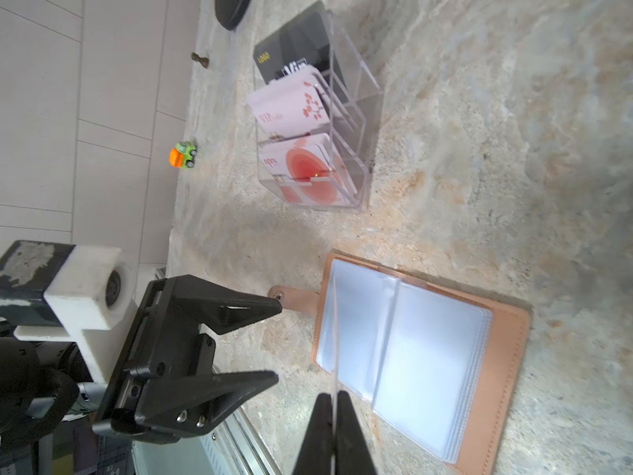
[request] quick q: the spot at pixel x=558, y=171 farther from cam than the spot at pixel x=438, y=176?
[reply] No.
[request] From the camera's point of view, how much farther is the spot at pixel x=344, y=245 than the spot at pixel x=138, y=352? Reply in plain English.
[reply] 5 centimeters behind.
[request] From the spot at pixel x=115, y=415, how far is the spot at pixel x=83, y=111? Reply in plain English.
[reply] roughly 61 centimeters
